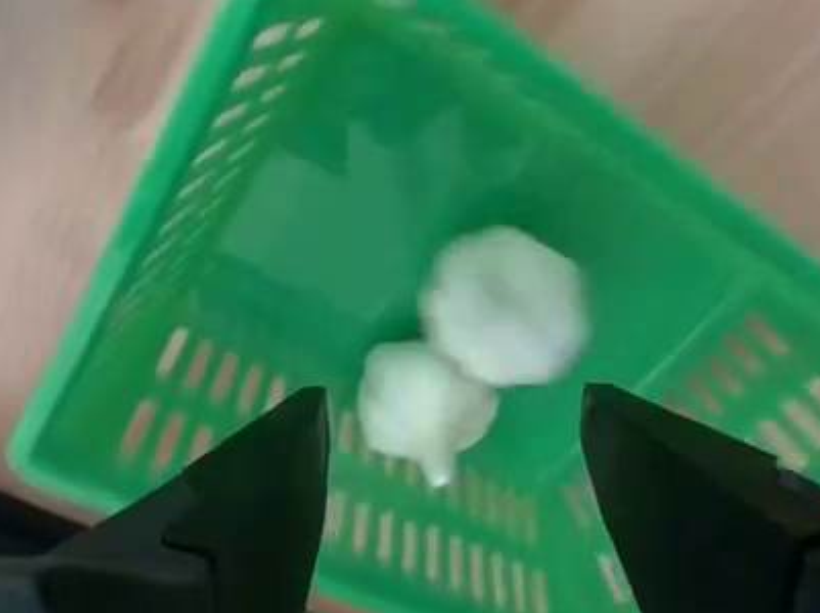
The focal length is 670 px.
Prompt: Work out the vector from the gripper's fingertips to the whitish garlic bulb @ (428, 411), giving x, y, z in meters along the camera axes x right, y down, z forward.
Response: (-0.001, 0.006, 0.046)

